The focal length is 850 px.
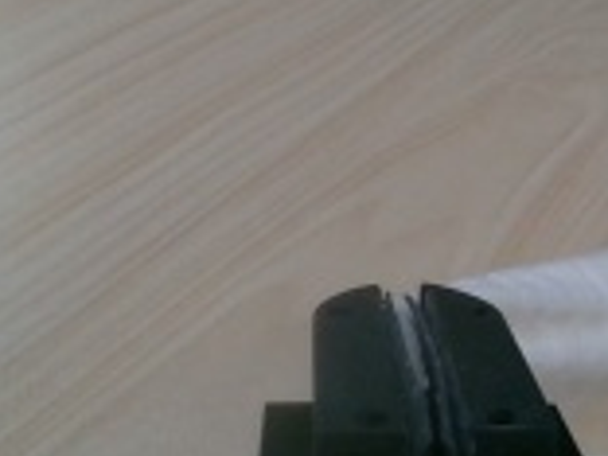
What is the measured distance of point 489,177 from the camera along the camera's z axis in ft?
0.827

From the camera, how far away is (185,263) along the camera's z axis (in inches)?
8.66

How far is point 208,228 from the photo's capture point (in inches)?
9.02

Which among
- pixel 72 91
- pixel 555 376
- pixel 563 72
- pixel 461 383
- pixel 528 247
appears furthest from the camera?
pixel 563 72

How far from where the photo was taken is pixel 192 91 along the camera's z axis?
272 millimetres

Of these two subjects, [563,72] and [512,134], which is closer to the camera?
[512,134]

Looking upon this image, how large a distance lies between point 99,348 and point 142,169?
0.064 m

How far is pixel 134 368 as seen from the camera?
19.5 centimetres

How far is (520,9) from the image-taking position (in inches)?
12.71

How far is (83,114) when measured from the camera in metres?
0.260

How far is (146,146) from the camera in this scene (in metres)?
0.252

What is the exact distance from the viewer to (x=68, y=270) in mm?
215

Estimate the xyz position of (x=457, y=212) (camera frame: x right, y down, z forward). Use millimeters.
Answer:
(44, -4, 241)

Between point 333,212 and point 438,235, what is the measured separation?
0.030 metres

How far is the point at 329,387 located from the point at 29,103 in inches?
8.04

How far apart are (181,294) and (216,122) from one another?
0.228 feet

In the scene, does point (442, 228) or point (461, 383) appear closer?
point (461, 383)

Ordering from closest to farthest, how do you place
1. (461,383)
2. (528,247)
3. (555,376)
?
(461,383), (555,376), (528,247)

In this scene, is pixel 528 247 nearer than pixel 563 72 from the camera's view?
Yes

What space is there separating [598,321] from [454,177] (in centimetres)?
7.1

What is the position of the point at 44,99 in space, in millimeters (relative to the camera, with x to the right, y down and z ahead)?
(-79, -39, 264)

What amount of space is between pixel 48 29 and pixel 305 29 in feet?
0.285

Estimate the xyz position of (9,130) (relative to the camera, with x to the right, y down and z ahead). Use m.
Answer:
(-0.086, -0.028, 0.252)
